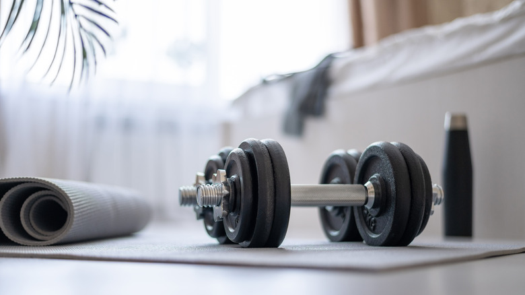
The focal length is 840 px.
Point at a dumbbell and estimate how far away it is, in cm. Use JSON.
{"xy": [371, 195], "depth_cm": 133.7}
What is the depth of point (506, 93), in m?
1.80
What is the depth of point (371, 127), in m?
2.16
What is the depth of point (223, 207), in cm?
129.8
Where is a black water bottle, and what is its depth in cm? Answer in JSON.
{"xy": [458, 177], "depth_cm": 180.7}
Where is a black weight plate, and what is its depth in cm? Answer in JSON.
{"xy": [280, 193], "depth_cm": 125.3}
